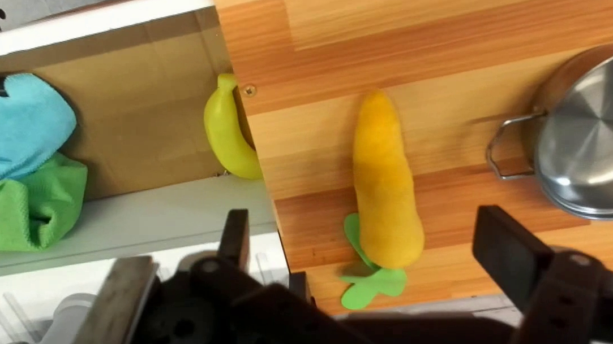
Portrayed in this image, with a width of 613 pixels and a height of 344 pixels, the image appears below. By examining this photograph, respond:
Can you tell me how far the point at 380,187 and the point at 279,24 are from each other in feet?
0.343

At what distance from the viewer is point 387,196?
23.1cm

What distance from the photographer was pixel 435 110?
24.5 cm

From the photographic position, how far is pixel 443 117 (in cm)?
24.7

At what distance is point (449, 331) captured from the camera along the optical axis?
3.52 inches

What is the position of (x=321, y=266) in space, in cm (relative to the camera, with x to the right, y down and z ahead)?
(1.1, 6.9, 30.0)

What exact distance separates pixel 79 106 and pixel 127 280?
29.0cm

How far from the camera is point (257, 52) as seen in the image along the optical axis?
232 millimetres

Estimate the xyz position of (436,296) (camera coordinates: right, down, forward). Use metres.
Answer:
(0.096, 0.092, 0.308)

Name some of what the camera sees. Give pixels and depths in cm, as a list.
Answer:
- green cloth (33, 210): 29.8 cm
- yellow-orange carrot plush toy (389, 182): 23.1 cm
- yellow banana (228, 131): 32.6 cm

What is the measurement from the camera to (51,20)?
239 millimetres

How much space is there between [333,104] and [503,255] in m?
0.135

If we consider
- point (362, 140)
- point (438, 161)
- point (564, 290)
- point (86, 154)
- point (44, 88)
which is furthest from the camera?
point (86, 154)

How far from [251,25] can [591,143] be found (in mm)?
190

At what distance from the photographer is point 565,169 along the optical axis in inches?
8.97

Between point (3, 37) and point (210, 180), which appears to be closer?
point (3, 37)

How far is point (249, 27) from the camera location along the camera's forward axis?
8.89 inches

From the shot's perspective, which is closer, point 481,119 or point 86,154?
point 481,119
